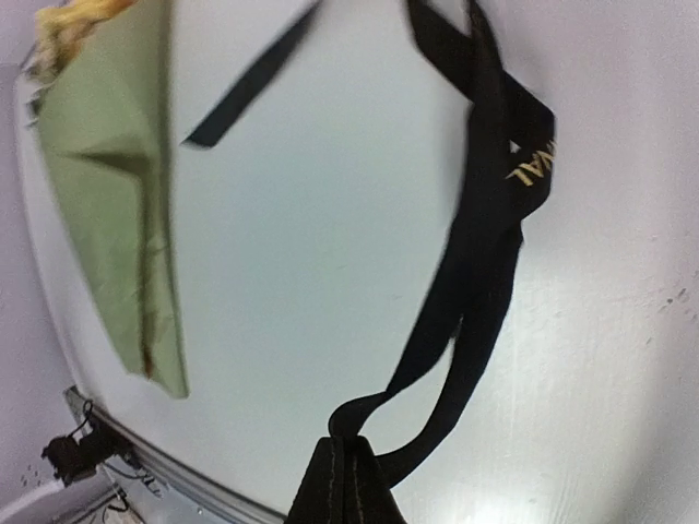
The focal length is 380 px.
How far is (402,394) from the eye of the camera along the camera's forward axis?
0.815 ft

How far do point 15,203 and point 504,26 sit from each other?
2.888ft

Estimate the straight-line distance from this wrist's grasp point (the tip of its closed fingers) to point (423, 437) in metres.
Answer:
0.182

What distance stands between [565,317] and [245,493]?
42.6 cm

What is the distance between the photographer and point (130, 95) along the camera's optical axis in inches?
9.91

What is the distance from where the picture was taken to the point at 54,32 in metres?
0.228

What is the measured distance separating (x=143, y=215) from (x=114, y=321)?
140 millimetres

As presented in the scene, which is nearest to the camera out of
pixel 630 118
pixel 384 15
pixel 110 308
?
pixel 630 118

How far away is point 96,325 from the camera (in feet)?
1.625

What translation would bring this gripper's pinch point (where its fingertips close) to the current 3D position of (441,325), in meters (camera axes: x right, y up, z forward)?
(0.058, 0.013, 0.125)

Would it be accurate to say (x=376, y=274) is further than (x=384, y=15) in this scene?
Yes

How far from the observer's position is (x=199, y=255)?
1.027 ft

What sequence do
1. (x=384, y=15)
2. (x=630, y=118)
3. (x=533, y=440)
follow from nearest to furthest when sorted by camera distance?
1. (x=630, y=118)
2. (x=384, y=15)
3. (x=533, y=440)

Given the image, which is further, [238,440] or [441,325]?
[238,440]

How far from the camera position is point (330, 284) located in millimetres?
251

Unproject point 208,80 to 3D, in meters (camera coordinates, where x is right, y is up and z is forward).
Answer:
(-0.104, 0.142, 0.257)

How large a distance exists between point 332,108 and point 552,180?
0.132 meters

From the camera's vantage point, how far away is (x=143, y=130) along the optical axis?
270mm

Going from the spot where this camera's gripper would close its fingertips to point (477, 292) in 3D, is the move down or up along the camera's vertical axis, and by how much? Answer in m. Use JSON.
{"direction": "up", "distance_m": 0.035}

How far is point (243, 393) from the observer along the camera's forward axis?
0.338 meters

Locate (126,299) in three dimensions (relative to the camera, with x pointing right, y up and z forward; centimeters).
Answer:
(-20.8, -3.6, 32.3)

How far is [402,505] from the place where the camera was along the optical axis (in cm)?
28.0

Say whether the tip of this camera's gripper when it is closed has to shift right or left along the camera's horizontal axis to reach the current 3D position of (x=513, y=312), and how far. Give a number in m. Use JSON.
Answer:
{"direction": "right", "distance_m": 0.094}

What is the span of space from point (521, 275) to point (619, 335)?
0.069 meters

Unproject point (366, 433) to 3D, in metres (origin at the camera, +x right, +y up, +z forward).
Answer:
(0.019, -0.134, 0.274)

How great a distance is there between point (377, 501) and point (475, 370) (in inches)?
6.75
